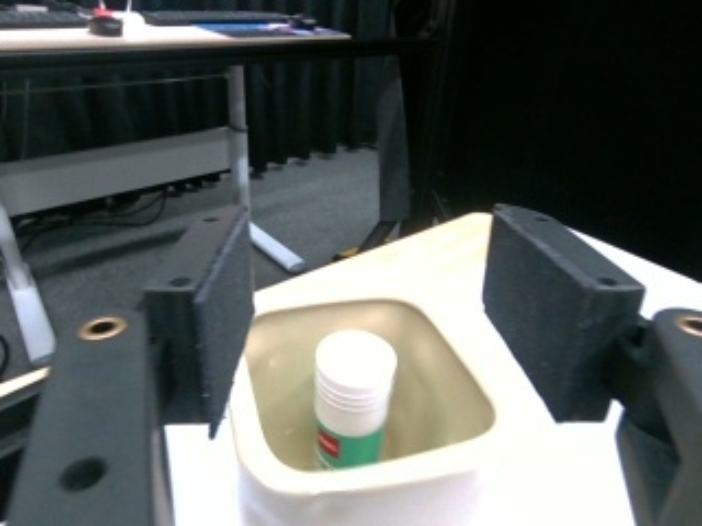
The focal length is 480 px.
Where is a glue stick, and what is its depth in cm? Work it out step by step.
Position in the image: (356, 358)
Edges: (317, 397), (389, 401)
Apparent size = sqrt((389 - 317)**2 + (401 - 397)**2) = 72 px
Real size ~ 2.4 cm
Distance = focal length * real size / apparent size = 480 * 2.4 / 72 = 16.0 cm
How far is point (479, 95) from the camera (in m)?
1.366
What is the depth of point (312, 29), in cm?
128.5
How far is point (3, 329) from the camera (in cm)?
130.5
